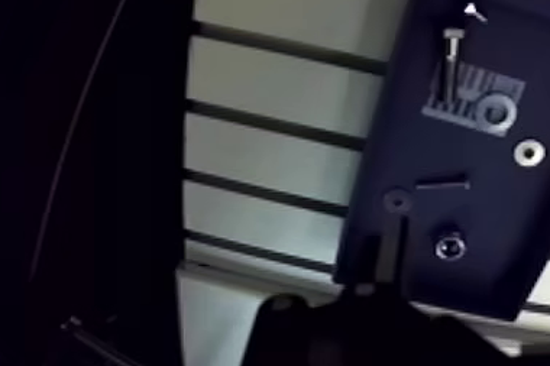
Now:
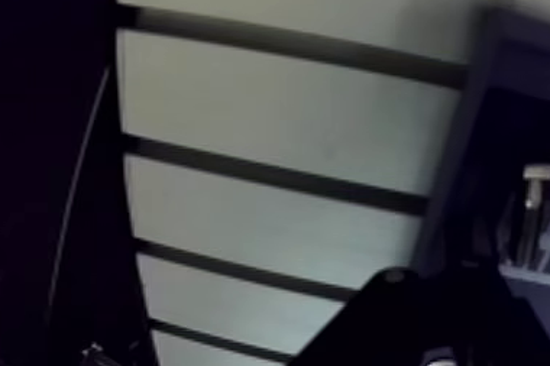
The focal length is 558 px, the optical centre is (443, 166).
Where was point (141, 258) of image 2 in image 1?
[188, 117]
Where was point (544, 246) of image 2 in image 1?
[461, 96]
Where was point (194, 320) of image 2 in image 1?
[219, 167]
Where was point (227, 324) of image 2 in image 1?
[244, 168]
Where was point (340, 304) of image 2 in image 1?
[327, 146]
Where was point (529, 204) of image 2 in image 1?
[448, 58]
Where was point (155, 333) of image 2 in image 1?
[186, 183]
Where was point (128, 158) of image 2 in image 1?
[193, 38]
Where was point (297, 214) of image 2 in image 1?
[304, 75]
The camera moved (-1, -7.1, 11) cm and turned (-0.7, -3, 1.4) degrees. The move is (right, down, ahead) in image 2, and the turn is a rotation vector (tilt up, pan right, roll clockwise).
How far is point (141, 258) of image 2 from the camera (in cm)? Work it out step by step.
Match in image 1: (188, 117)
Lens distortion: too large to triangulate
Depth by eye ≈ 21.2 cm
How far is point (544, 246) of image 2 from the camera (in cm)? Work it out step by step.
Match in image 1: (461, 96)
Lens distortion: small
Without the rotation = (461, 96) rotated by (0.7, 3, -1.4) degrees = (489, 88)
Parallax in y = 88 − 246 = -158 px
Pixels from centre = 88 − 166 = -78 px
Depth = (focal length × move down − pixels from centre × move ahead) ÷ parallax = (558 × (-7.1) − (-78) × 11) ÷ (-158) = (-3961.8 − (-858)) ÷ (-158) = -3103.8 ÷ (-158) = 19.6 cm
